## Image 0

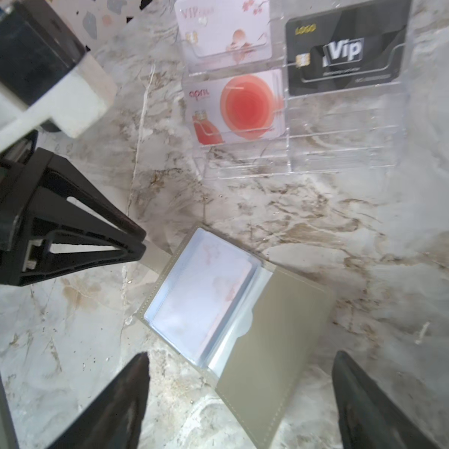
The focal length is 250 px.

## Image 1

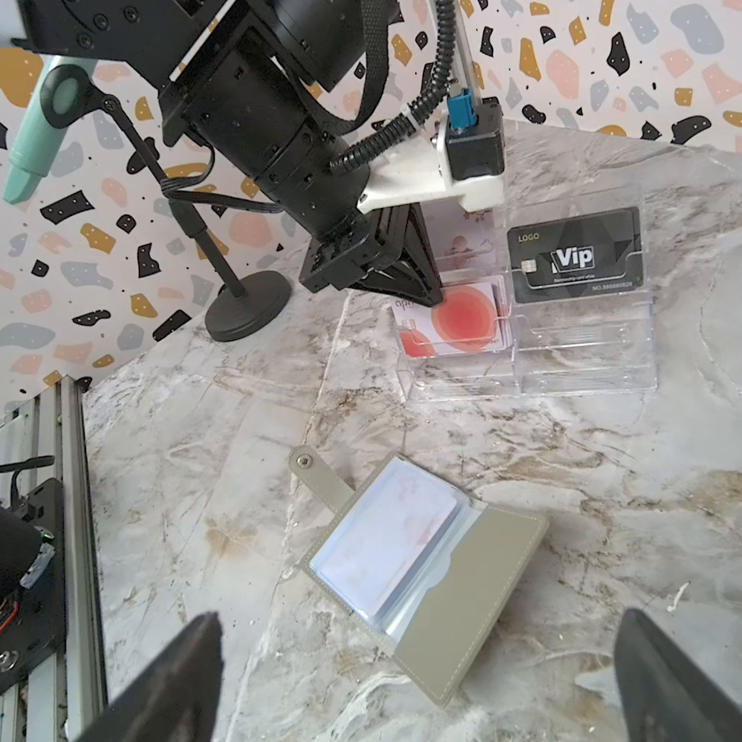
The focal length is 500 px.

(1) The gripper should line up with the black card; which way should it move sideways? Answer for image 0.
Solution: Right.
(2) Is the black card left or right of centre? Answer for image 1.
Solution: Right.
